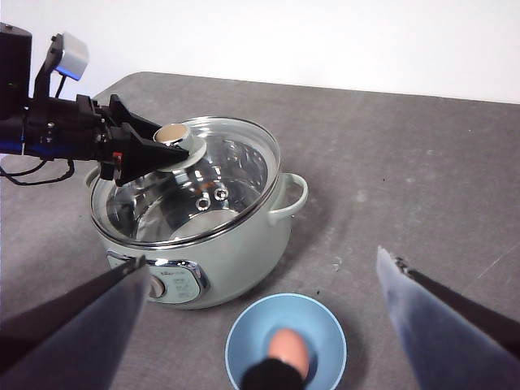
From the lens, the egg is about 37.6 cm away.
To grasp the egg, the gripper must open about 3.0 cm.
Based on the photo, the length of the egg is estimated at 4.3 cm.
